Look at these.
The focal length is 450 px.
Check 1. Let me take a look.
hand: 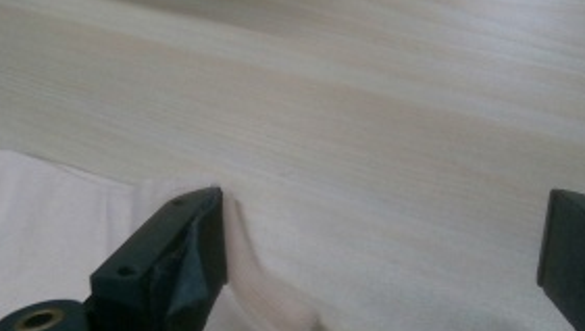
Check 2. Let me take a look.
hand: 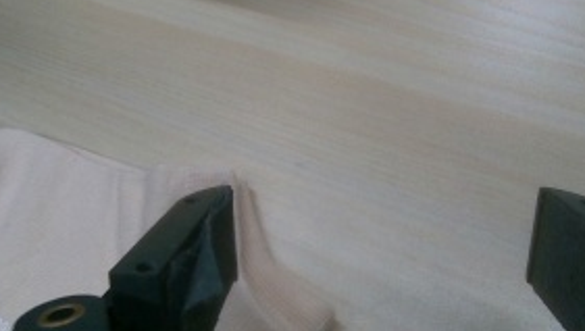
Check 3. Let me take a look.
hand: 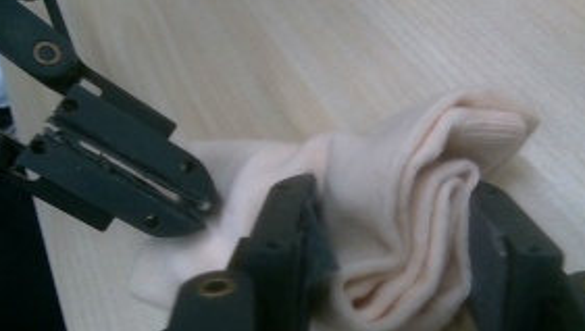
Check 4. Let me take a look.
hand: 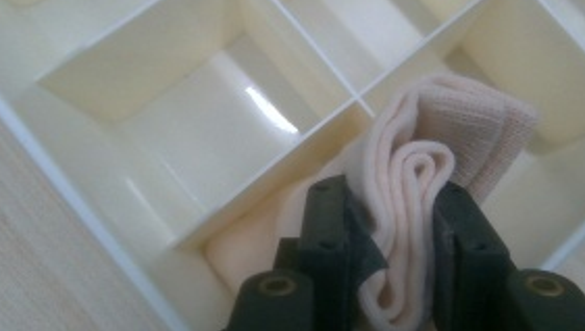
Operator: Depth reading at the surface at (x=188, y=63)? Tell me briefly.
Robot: The camera is 16.9 centimetres from the surface at (x=188, y=63).
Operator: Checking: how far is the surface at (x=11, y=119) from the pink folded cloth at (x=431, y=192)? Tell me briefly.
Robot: 8.5 centimetres or so.
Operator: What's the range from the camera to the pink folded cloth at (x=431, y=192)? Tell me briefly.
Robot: Roughly 9.1 centimetres from the viewpoint.
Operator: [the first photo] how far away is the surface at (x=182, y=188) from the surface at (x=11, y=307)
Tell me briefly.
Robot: Approximately 7.1 centimetres.
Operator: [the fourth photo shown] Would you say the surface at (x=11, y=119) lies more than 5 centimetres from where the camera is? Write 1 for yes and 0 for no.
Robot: 1
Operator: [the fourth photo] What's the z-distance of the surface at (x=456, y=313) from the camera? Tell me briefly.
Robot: 7.2 centimetres.
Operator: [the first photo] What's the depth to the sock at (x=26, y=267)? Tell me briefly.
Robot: I'd say 17.6 centimetres.
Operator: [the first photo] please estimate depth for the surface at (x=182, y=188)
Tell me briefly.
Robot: The surface at (x=182, y=188) sits about 18.0 centimetres away.
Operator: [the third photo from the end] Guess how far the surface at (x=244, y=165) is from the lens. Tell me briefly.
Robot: That's 17.4 centimetres.
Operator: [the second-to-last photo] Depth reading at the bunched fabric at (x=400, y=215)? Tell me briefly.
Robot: Roughly 8.3 centimetres from the viewpoint.
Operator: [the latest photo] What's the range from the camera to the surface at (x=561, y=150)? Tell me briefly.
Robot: Roughly 16.1 centimetres from the viewpoint.
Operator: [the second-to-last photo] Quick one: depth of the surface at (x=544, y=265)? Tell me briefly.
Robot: The camera is 6.3 centimetres from the surface at (x=544, y=265).
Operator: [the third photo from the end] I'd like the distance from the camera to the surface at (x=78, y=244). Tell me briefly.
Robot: Estimated at 17.0 centimetres.
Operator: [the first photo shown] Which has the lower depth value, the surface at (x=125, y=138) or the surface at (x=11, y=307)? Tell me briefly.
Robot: The surface at (x=11, y=307).
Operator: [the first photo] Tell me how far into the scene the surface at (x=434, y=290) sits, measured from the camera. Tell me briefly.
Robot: Approximately 13.6 centimetres.
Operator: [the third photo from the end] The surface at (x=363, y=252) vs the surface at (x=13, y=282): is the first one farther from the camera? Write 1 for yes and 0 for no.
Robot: 0
